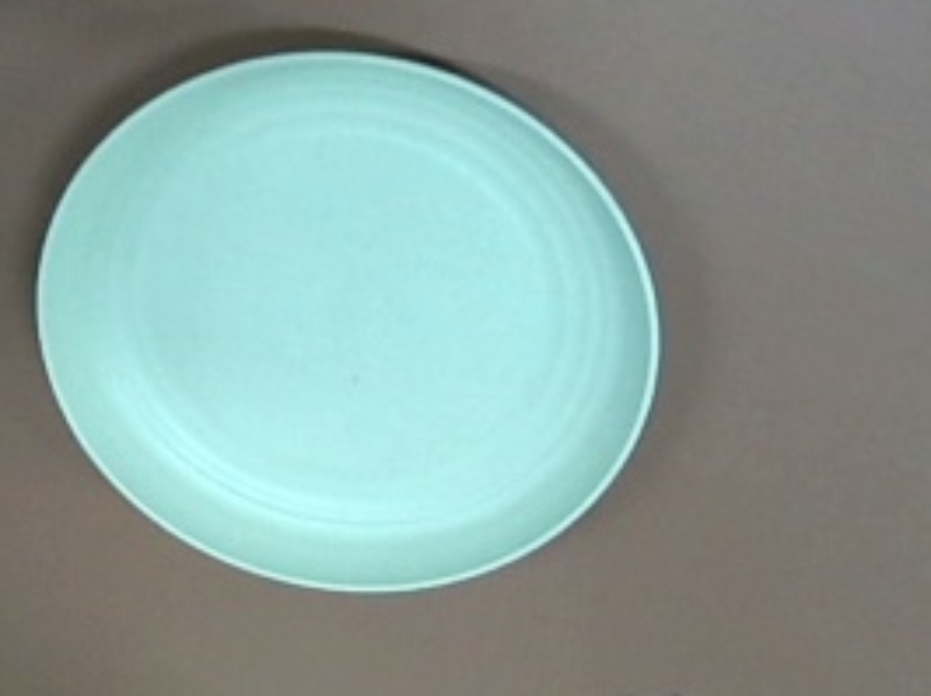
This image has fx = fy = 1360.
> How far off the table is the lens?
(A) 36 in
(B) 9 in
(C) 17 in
(C) 17 in
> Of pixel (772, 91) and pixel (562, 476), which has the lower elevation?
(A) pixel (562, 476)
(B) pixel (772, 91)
(B) pixel (772, 91)
